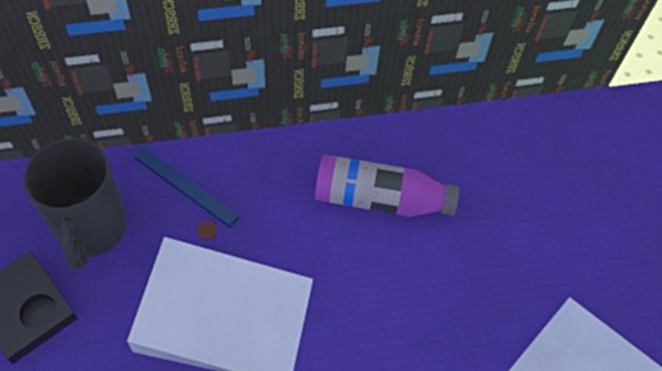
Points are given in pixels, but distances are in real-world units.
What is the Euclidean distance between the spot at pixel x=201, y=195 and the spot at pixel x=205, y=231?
4.0 cm
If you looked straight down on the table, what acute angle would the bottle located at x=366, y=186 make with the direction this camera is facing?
84 deg
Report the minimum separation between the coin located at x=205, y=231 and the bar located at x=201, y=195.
0.6 cm
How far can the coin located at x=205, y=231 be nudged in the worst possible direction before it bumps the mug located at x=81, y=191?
7.2 cm
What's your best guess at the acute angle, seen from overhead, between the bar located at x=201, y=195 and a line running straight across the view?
37 deg
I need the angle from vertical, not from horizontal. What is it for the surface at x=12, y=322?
89 deg
